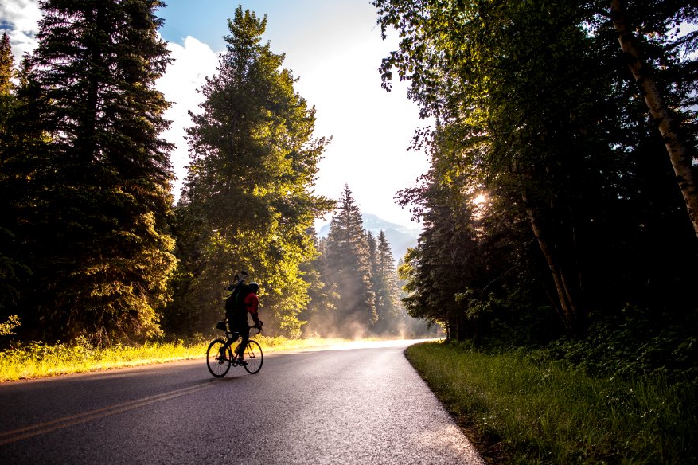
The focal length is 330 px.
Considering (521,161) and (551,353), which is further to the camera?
(551,353)

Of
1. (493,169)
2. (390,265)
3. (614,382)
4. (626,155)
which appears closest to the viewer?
(614,382)

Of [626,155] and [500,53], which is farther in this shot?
[626,155]

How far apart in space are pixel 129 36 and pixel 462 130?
44.0 feet

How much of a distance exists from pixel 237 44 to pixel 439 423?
868 inches

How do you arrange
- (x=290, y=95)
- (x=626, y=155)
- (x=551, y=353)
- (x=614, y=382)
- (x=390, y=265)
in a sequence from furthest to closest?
(x=390, y=265)
(x=290, y=95)
(x=626, y=155)
(x=551, y=353)
(x=614, y=382)

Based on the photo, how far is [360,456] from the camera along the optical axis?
117 inches

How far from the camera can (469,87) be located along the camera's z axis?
6859mm

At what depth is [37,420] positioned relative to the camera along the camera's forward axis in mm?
3689

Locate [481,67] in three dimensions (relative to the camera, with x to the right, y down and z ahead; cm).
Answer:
(251, -313, 624)

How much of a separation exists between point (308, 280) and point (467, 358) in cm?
3320

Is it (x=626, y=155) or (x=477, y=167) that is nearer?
(x=477, y=167)

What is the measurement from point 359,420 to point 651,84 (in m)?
6.39

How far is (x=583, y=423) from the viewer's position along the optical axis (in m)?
3.54

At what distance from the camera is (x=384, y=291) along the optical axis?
6124cm

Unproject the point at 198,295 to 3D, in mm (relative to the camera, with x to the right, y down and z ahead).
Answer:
(-9000, 3719, 19615)

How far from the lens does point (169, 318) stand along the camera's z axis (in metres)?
20.1

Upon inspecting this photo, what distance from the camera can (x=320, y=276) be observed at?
4738cm

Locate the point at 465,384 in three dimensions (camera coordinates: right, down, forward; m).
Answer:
(2.12, 2.78, 6.15)

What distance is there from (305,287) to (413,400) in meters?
23.4

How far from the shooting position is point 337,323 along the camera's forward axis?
49.0 m

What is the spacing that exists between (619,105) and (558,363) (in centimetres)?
546

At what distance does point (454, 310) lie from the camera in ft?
52.4
